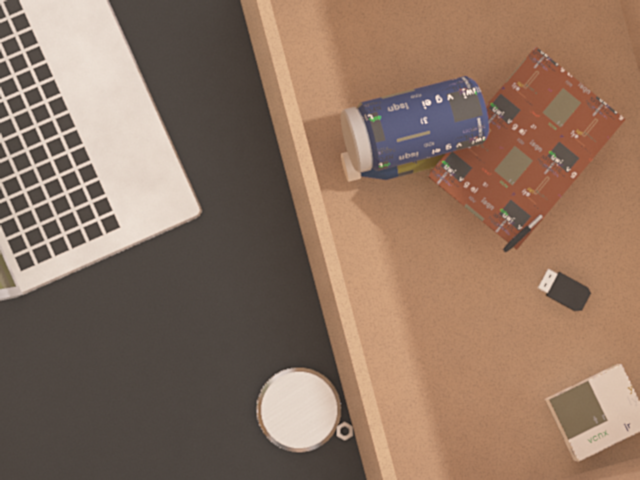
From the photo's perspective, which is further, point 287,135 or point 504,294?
point 504,294

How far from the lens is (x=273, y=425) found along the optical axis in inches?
73.74

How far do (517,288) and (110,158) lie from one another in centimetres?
44.3

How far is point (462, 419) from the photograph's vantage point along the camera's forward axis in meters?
1.92

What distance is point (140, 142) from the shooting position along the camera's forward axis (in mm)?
1908

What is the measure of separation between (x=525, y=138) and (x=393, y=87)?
15.5cm

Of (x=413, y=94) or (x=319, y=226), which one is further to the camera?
(x=413, y=94)

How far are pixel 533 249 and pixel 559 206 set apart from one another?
0.174ft

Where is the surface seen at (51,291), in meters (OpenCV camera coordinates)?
(-0.276, 0.053, 1.904)

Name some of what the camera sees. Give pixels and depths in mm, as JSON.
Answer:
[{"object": "jar", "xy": [415, 124], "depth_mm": 1805}]

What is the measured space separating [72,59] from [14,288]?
0.801ft

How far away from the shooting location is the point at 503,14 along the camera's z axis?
1.95m

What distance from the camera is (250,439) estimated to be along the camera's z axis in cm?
190.5

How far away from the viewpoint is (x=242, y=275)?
75.46 inches

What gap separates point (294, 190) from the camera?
1.87m

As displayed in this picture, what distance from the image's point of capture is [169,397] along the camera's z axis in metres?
1.90

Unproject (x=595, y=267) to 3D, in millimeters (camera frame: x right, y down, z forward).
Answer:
(288, 29, 1936)

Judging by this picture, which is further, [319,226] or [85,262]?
[85,262]
